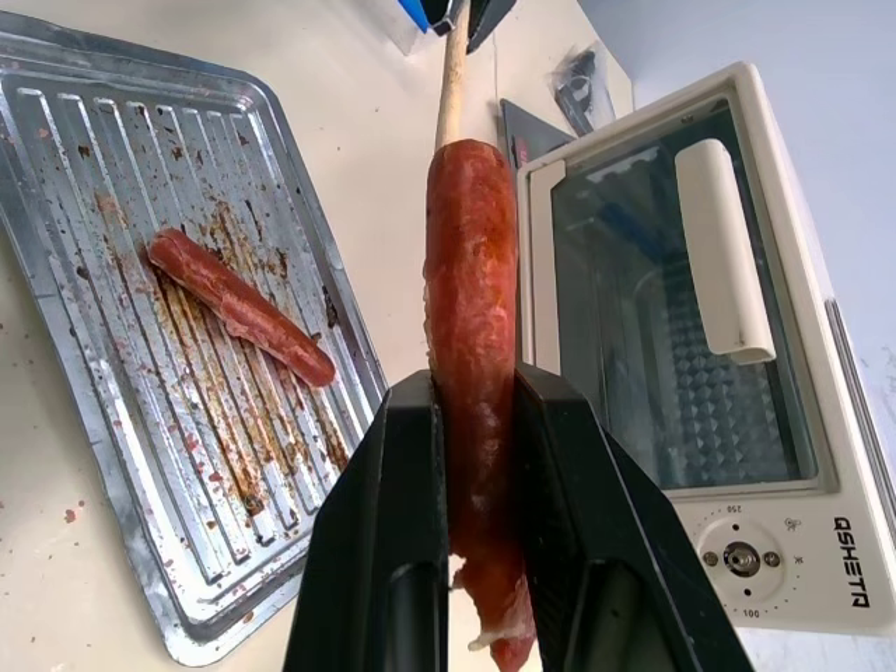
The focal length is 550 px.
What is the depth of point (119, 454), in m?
0.19
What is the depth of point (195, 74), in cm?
23.8
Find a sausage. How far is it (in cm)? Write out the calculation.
Position in the image: (468, 279)
Edges: (465, 140), (487, 644)
Span in pixels = sqrt((487 - 465)^2 + (644 - 140)^2) = 504 px
Real span: about 8.2 cm
Distance = focal length * real span / span in pixels = 550 * 8.2 / 504 = 8.9 cm
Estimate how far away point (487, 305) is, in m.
0.09
